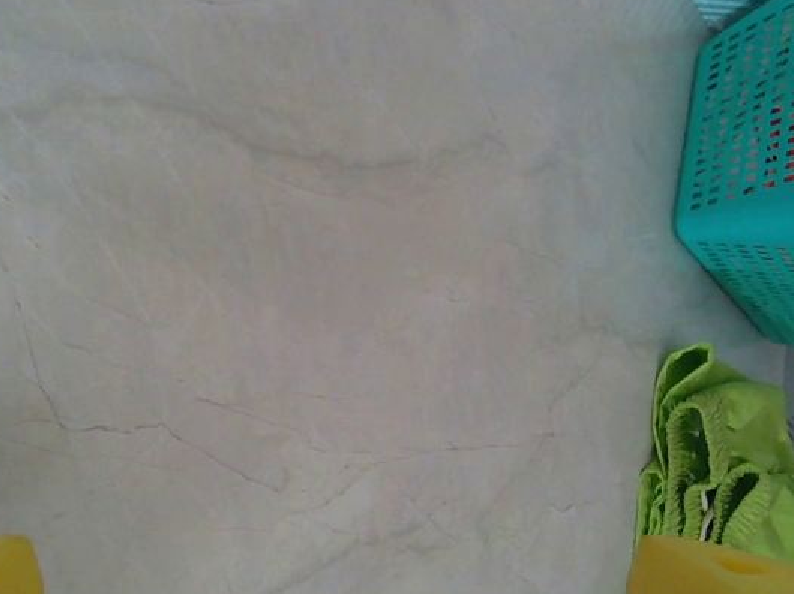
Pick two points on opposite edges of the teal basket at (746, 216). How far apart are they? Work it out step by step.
Physical size ≈ 26.1 cm
Edges: (746, 17), (746, 312)
Apparent size = 312 - 17 = 295 px
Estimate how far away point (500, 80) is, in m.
0.345
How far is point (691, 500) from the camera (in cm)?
46.2
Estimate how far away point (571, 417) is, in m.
0.390
